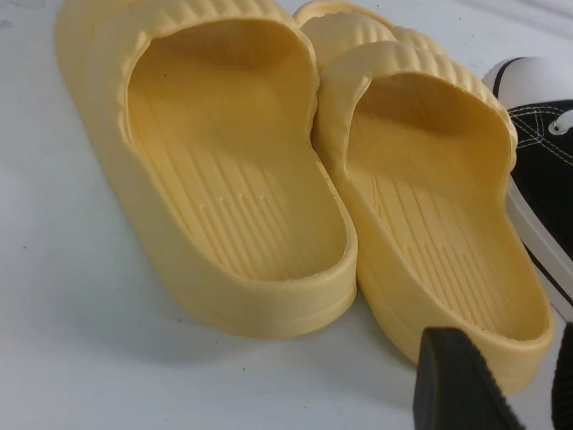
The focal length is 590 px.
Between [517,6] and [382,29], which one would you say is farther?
[517,6]

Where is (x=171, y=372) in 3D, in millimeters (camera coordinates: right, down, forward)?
(-40, 55, 206)

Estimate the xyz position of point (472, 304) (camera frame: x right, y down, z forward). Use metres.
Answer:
(0.077, 0.037, 0.247)

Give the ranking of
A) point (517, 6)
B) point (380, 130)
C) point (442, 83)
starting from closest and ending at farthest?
1. point (442, 83)
2. point (380, 130)
3. point (517, 6)

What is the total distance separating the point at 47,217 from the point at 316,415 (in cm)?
12.7

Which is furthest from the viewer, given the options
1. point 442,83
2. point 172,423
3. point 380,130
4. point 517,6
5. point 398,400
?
point 517,6

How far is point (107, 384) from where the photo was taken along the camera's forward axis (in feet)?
0.644

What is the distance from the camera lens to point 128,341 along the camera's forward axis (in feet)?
0.683

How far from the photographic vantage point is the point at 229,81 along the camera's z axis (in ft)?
0.987

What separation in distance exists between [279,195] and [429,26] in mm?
275

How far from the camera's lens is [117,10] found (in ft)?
0.841

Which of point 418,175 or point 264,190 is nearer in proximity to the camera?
point 264,190

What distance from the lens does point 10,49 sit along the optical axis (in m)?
0.290

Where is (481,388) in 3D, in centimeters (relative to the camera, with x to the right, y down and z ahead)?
(3.0, 2.7, 9.3)

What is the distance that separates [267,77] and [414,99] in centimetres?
7.5

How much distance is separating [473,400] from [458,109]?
8.84 inches

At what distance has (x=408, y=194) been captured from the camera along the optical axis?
288 mm

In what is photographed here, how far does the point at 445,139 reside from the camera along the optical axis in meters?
0.317

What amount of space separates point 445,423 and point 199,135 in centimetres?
20.5

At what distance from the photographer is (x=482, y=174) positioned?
0.300 m

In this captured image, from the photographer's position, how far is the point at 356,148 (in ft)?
0.979

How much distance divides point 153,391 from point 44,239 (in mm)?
73

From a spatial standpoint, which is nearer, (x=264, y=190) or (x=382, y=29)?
(x=264, y=190)
